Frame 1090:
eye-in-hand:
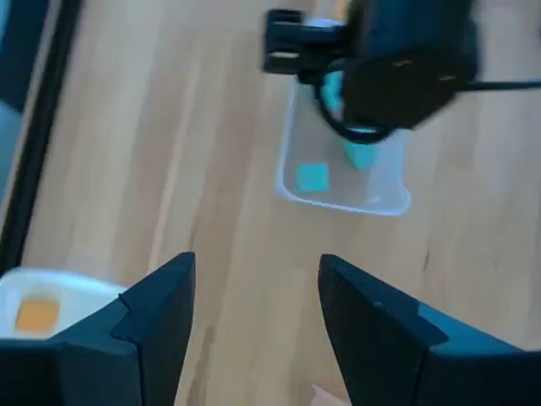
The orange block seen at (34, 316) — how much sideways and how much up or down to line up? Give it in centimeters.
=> left: 21.4 cm and down: 18.5 cm
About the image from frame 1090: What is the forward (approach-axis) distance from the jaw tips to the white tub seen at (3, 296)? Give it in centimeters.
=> 20.1 cm
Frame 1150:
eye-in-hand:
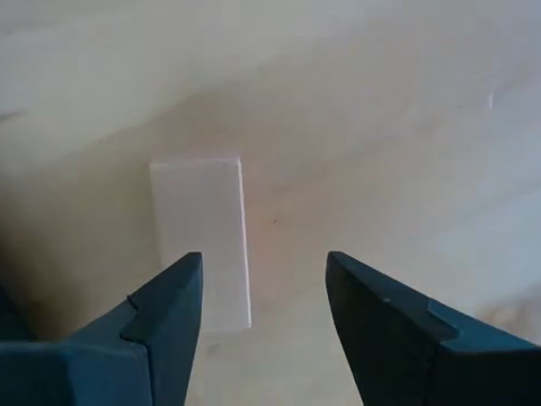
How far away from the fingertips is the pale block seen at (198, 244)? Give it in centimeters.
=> 4.5 cm
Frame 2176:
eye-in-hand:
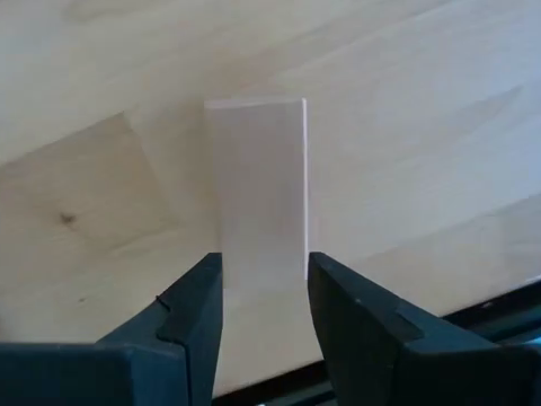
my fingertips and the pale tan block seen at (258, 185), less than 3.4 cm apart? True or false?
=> false
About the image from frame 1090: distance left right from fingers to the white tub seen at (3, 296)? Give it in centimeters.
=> left: 22.4 cm
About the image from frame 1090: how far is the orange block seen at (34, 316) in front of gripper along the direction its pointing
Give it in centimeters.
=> 22.6 cm
